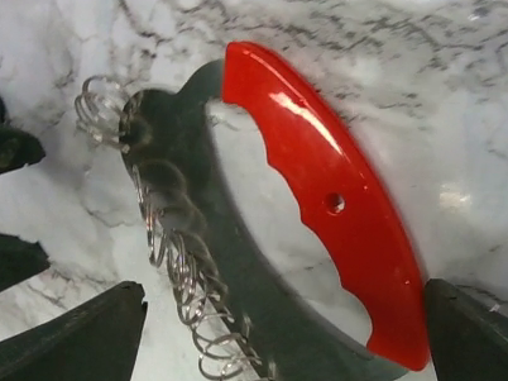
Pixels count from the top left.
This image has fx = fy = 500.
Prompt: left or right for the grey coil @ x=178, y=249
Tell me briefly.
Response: My answer: left.

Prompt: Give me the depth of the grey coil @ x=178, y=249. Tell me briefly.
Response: 20.4 centimeters or so.

